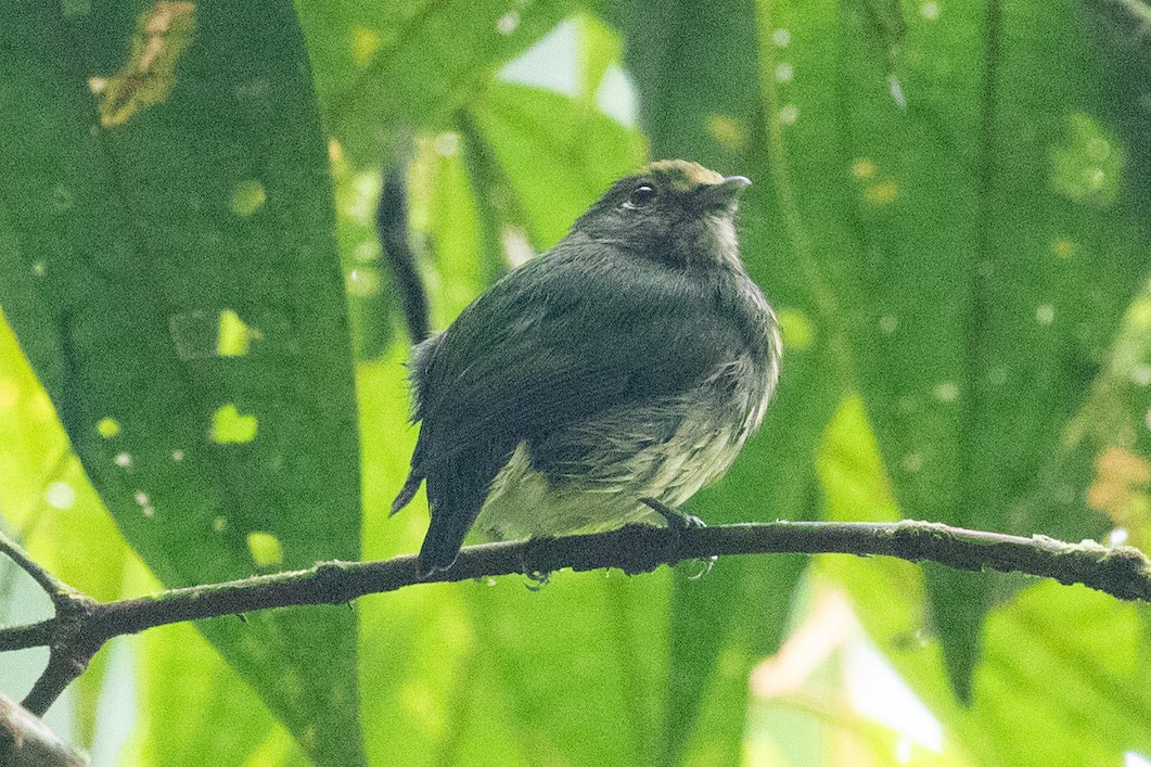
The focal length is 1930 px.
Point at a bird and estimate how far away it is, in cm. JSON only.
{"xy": [598, 370], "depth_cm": 32.8}
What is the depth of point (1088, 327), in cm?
33.0
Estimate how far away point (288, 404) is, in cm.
32.5
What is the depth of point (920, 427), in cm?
32.0
